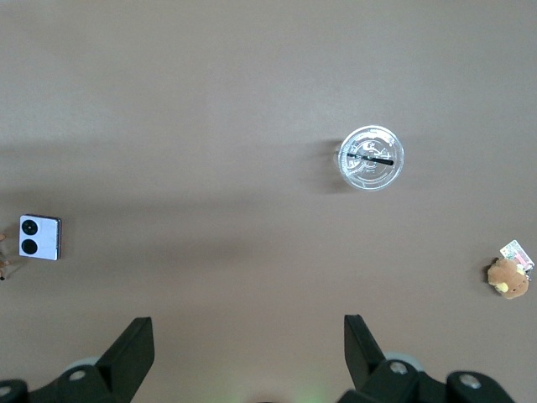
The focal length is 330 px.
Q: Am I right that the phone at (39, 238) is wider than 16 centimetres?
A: no
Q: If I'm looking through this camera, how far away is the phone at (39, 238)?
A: Around 65 centimetres.
